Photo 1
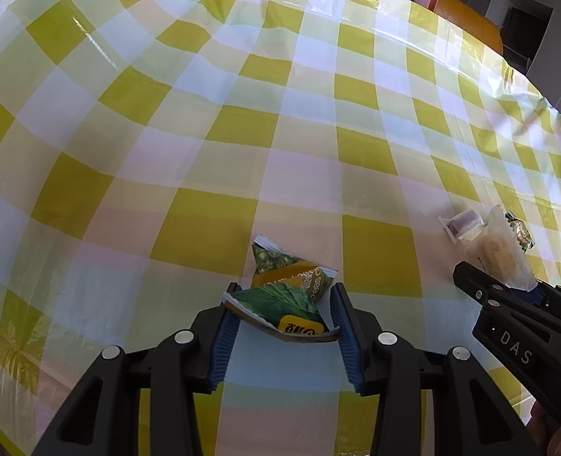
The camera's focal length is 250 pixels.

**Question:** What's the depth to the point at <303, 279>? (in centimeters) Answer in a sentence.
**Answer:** Judging by eye, the point at <303, 279> is 11 centimetres from the camera.

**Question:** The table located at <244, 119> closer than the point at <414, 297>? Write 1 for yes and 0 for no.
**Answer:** 0

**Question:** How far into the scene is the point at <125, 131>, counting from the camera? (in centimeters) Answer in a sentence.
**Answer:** In camera coordinates, the point at <125, 131> has a depth of 17 centimetres.

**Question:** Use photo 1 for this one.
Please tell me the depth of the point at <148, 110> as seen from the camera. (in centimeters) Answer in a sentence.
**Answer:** Seen from the camera, the point at <148, 110> lies at a depth of 19 centimetres.

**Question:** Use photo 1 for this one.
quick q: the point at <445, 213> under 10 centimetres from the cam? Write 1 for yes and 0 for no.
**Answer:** 0

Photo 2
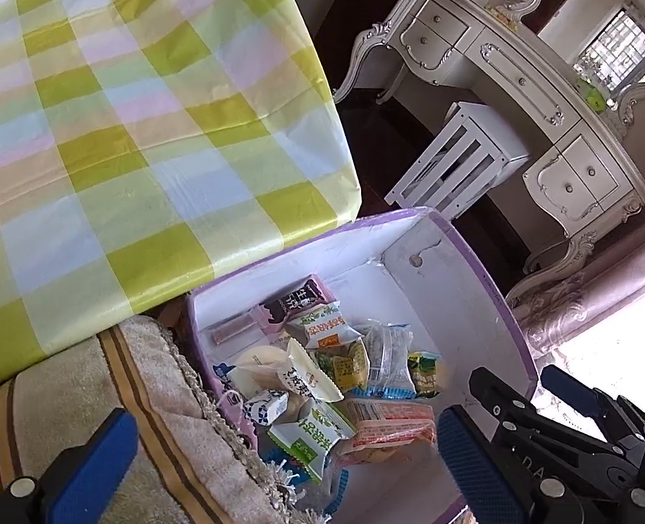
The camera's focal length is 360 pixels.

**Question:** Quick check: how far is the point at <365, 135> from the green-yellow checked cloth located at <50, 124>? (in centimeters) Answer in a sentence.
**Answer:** Measured point to point, the point at <365, 135> and the green-yellow checked cloth located at <50, 124> are 152 centimetres apart.

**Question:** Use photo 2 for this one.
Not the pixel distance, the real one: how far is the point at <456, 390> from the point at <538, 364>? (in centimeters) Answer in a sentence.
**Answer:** The distance from the point at <456, 390> to the point at <538, 364> is 96 centimetres.

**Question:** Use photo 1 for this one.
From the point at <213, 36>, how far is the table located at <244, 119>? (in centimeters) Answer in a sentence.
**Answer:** The distance from the point at <213, 36> to the table located at <244, 119> is 15 centimetres.

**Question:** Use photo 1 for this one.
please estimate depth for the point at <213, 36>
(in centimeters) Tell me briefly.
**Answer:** The point at <213, 36> sits 24 centimetres from the camera.

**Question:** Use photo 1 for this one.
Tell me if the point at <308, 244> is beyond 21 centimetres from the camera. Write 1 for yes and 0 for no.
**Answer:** 0

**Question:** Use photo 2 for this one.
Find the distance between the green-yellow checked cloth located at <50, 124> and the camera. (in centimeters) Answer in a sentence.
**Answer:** The green-yellow checked cloth located at <50, 124> sits 21 centimetres from the camera.

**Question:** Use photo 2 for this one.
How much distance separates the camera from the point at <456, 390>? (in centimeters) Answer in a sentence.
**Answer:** In camera coordinates, the point at <456, 390> has a depth of 43 centimetres.

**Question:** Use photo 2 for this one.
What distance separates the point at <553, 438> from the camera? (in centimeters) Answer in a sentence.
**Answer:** The estimated depth of the point at <553, 438> from the camera is 13 centimetres.

